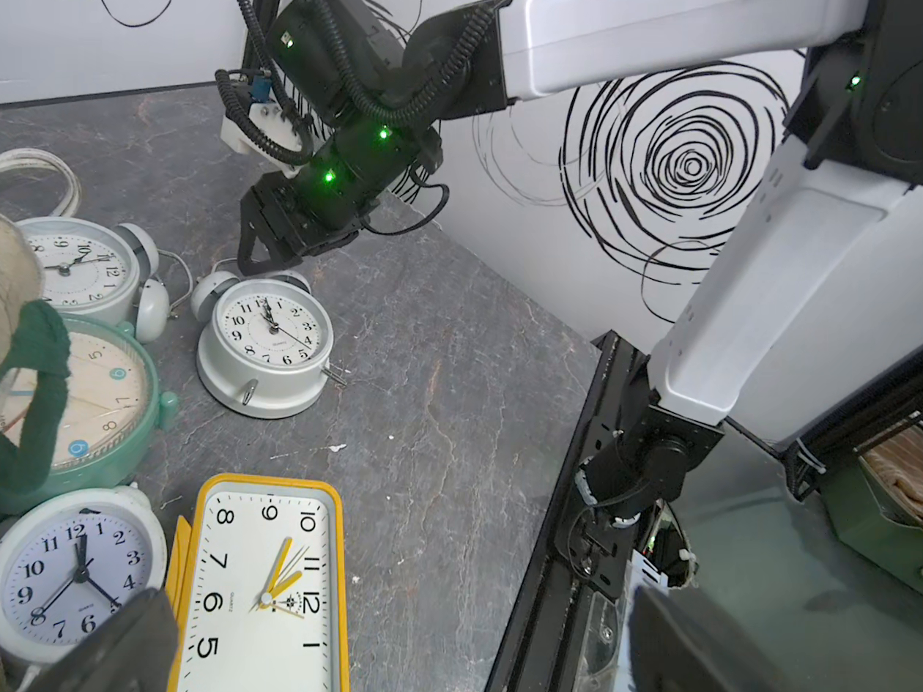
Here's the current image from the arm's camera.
If you slide a card upward over the picture from the bottom, which of the yellow clock at x=257, y=686 or the alarm clock at x=267, y=335 disappears later?
the alarm clock
The alarm clock at x=267, y=335 gets reached by a sideways scan starting at the image centre if the scan goes which way, left or right?
left
Moving the alarm clock at x=267, y=335 which way, right or left, would make it less off-centre in the picture?
right
